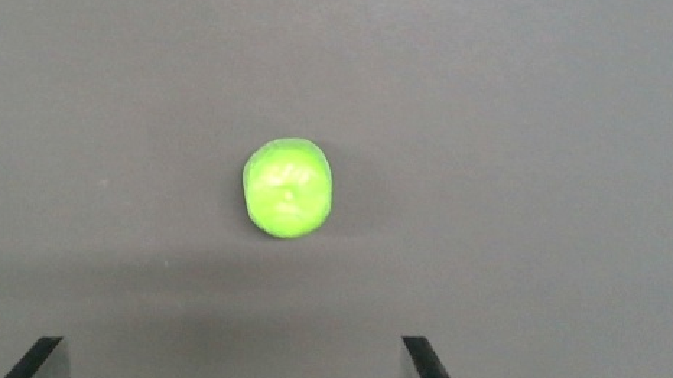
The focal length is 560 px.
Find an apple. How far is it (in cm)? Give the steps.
Location: (289, 186)
Opposite edges: (243, 188), (332, 188)
Span in pixels = 332 - 243 = 89 px
True span ~ 6.5 cm
Depth = focal length * true span / span in pixels = 560 * 6.5 / 89 = 40.9 cm
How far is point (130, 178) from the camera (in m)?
0.465
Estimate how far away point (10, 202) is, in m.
0.470
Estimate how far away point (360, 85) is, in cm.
44.9
